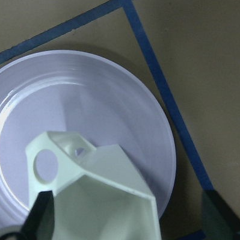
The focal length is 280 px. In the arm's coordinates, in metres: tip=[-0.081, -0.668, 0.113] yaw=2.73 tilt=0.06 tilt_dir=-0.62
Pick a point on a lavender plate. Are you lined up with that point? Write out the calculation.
Lavender plate: at (94, 96)
Going straight down, the gripper lands at: (128, 146)
Error right in the image: about -0.031 m
Error up in the image: about 0.050 m
Image right, in the arm's axes = (cos(yaw), sin(yaw)) = (cos(2.73), sin(2.73)) = (-0.916, 0.400)
Image up, in the arm's axes = (-sin(yaw), cos(yaw)) = (-0.400, -0.916)
Move = error right * image right + error up * image up = -0.031 * (-0.916, 0.400) + 0.050 * (-0.400, -0.916) = (0.008, -0.058) m
New position = tip + move = (-0.081, -0.668) + (0.008, -0.058) = (-0.073, -0.726) m
Distance to move = sqrt(0.008^2 + (-0.058)^2) = 0.059 m
Lined up (within 0.02 m)? 0.059 >= 0.02, so no
